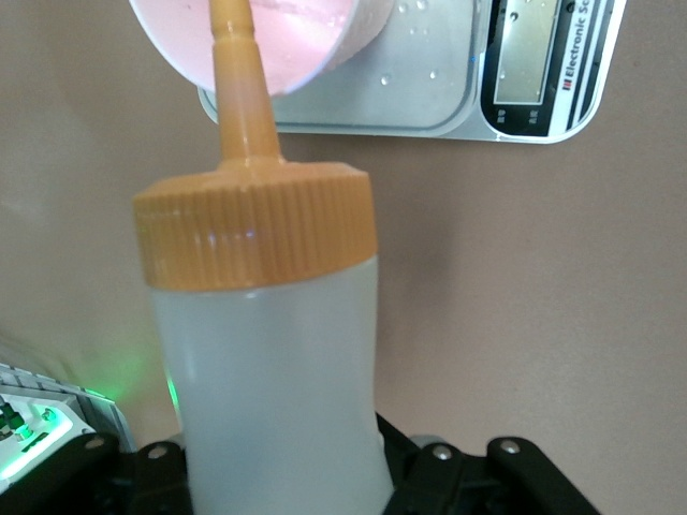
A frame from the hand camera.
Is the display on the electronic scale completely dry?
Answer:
No, there are drops of liquid on it.
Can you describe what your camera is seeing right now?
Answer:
A squeeze bottle with an orange nozzle cap is held in black gripper jaws over a brownish surface, with a cup containing something pink on a wet electronic scale behind it and a green-lit device at the lower left.
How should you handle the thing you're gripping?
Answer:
Hold it firmly enough not to drop it, but avoid squeezing hard, since anything inside could squirt out of the nozzle.
distance camera the point @ (268, 365)
Report lengths in cm. Digits only.
Answer:
8.2
